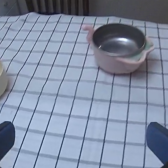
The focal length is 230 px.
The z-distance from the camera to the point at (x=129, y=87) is 48.2 cm.
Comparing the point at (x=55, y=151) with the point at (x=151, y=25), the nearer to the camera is the point at (x=55, y=151).
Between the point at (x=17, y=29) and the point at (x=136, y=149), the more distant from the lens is the point at (x=17, y=29).
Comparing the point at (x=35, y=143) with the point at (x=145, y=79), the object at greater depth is the point at (x=145, y=79).
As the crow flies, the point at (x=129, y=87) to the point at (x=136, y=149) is 14.8 cm.
